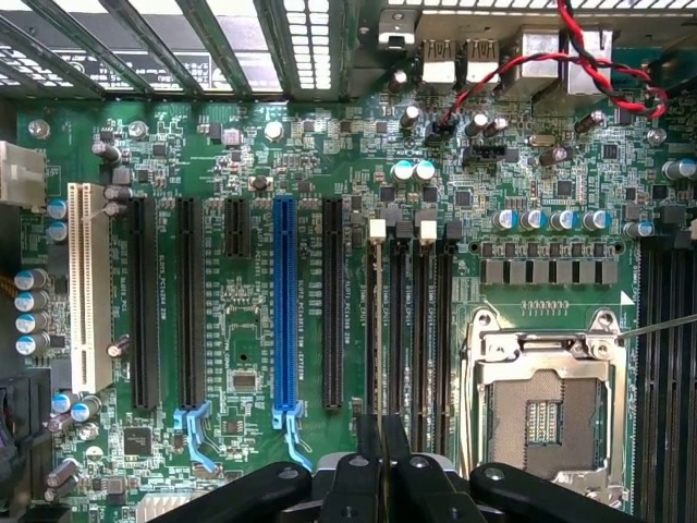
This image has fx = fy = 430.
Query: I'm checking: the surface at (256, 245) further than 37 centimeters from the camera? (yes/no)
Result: No.
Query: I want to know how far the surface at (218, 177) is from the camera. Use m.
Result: About 0.187 meters.
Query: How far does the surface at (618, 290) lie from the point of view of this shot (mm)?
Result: About 194 millimeters.
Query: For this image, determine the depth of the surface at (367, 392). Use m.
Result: About 0.192 meters.
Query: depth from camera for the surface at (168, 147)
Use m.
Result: About 0.186 meters.
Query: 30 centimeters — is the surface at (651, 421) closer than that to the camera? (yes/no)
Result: Yes.
